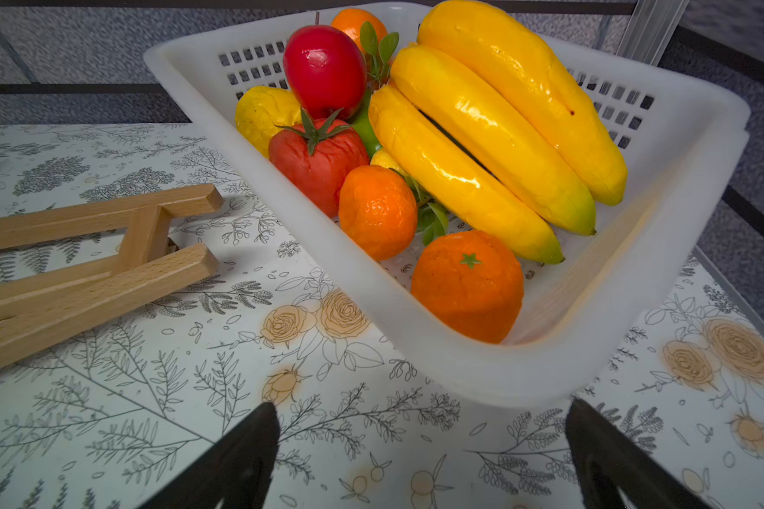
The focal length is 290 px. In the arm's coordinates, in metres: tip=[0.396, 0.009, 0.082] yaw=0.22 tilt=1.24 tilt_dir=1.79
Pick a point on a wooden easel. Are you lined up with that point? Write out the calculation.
Wooden easel: pixel (134, 272)
Spot straight below the gripper: (420, 465)
Gap right in the image: about -0.175 m
Gap up in the image: about 0.083 m
Image right, in the arm's axes = (cos(yaw), sin(yaw)) = (cos(0.22), sin(0.22)) = (0.976, 0.218)
Image up, in the arm's axes = (-sin(yaw), cos(yaw)) = (-0.218, 0.976)
Move = gap right * image right + gap up * image up = -0.175 * (0.976, 0.218) + 0.083 * (-0.218, 0.976) = (-0.189, 0.043) m
Target = tip + move = (0.396, 0.009) + (-0.189, 0.043) = (0.207, 0.052) m
Distance to move = sqrt((-0.189)^2 + 0.043^2) = 0.194 m
Lined up (within 0.02 m)? 0.194 >= 0.02, so no
